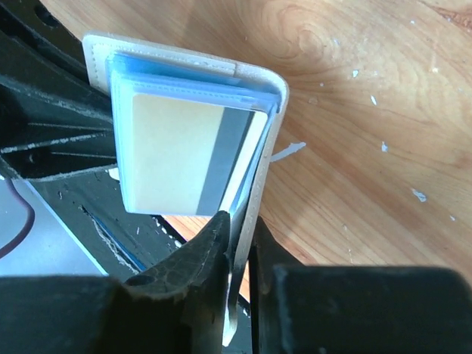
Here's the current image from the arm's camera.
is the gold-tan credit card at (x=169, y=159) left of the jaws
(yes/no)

yes

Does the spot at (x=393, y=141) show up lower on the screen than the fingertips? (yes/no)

No.

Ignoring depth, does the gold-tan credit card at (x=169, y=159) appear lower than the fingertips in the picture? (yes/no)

No.

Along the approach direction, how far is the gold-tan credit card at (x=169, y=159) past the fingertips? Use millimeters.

Roughly 22 millimetres.

